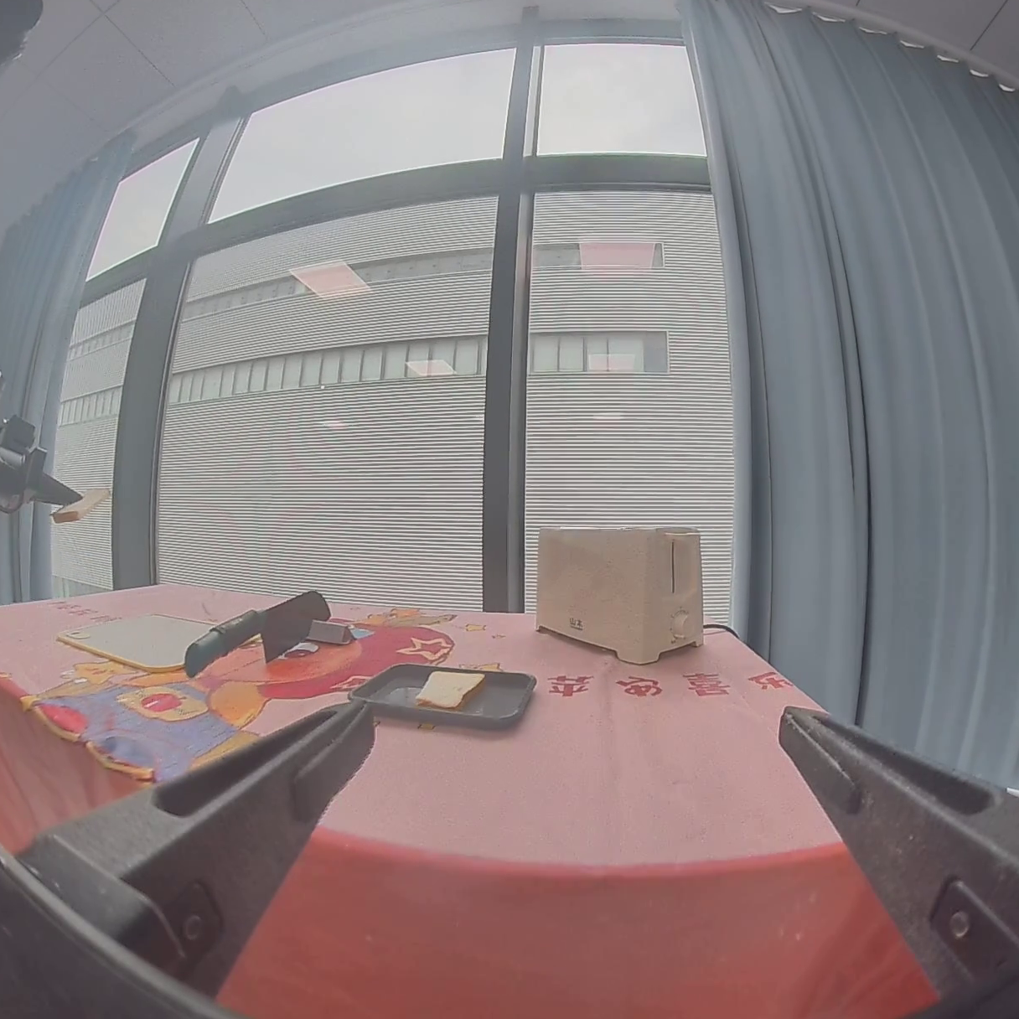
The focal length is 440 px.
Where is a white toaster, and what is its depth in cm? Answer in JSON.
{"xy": [616, 589], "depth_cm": 52.8}
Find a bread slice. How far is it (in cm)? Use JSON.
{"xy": [448, 687], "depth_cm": 38.3}
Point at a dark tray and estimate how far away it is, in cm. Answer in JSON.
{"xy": [392, 683], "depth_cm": 40.3}
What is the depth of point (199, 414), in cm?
126.3
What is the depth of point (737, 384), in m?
0.921
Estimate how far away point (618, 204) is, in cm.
114.1
